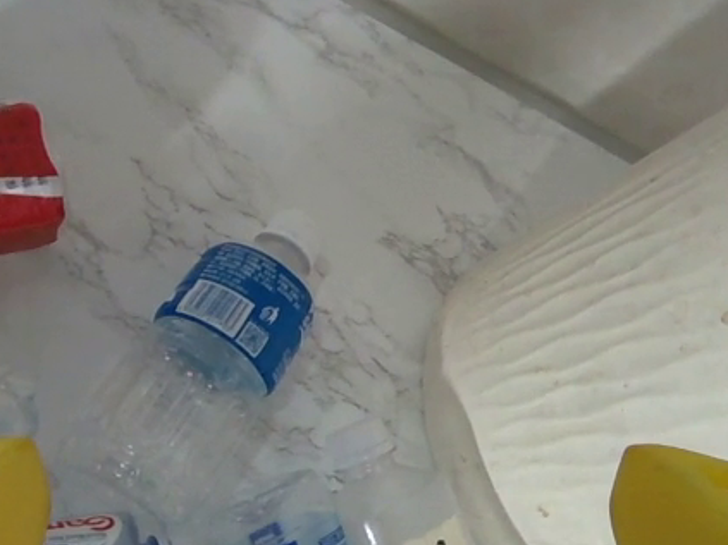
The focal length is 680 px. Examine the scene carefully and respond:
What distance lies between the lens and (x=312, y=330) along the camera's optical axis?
37.3cm

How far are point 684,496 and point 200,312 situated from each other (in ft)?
0.749

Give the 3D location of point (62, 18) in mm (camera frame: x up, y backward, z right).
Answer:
(139, -355, -164)

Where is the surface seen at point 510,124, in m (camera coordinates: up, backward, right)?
(0.112, -0.515, 0.110)

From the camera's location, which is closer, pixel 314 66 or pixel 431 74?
pixel 314 66

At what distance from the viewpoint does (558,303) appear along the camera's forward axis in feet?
1.016

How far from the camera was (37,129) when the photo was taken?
27.0 cm

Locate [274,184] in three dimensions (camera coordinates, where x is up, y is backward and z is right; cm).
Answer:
(5.1, -39.1, -5.3)

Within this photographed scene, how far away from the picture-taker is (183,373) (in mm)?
325

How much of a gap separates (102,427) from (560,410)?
8.06 inches

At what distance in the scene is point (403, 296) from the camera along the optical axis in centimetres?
41.3

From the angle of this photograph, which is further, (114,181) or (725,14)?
(725,14)

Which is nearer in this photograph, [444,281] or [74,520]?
[74,520]

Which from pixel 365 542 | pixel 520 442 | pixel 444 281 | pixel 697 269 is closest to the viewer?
pixel 697 269

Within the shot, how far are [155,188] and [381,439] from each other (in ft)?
0.595

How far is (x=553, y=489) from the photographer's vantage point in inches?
12.37

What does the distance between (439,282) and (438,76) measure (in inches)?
6.34

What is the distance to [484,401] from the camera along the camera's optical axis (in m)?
0.347

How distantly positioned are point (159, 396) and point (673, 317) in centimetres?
22.4

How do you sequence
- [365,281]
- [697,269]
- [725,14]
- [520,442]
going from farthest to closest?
[725,14] → [365,281] → [520,442] → [697,269]

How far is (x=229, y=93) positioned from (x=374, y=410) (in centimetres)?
20.3

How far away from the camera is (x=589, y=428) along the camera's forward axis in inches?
11.24

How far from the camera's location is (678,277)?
25.1cm
